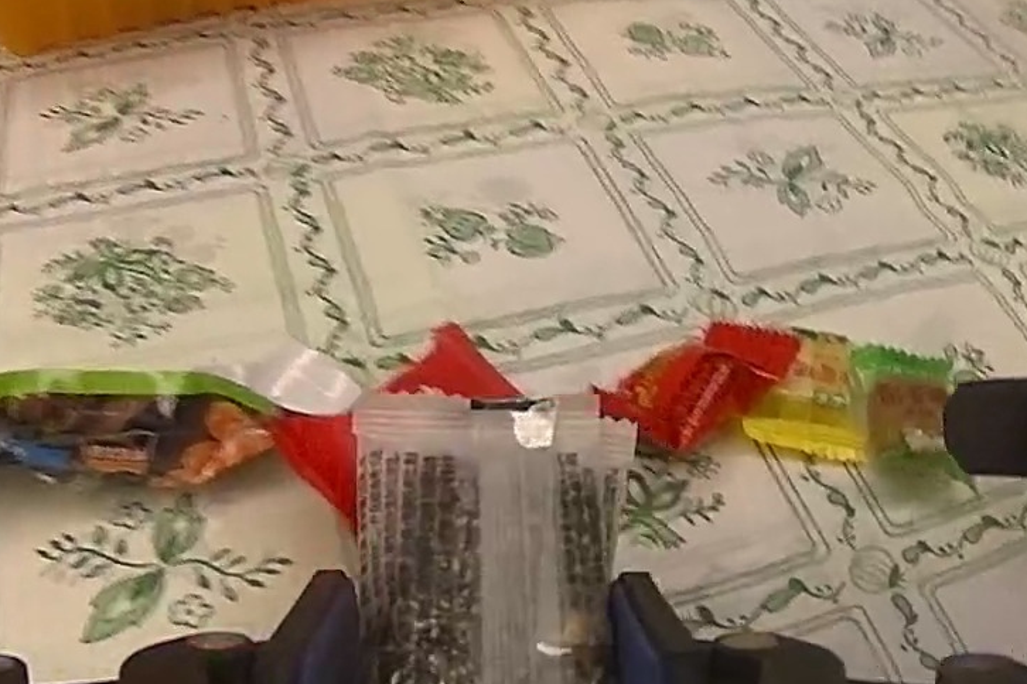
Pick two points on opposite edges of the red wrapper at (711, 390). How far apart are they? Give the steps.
True size ~ 2.1 cm
Edges: (682, 345), (731, 420)
Apparent size = sqrt((731 - 682)**2 + (420 - 345)**2) = 90 px
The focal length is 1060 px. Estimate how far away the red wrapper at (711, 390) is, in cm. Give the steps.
Depth = focal length * true size / apparent size = 1060 * 2.1 / 90 = 24.7 cm
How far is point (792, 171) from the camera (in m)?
0.325
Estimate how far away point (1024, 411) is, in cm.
17.0
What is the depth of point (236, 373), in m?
0.252
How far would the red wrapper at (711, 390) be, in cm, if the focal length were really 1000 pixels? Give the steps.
Depth = focal length * true size / apparent size = 1000 * 2.1 / 90 = 23.3 cm
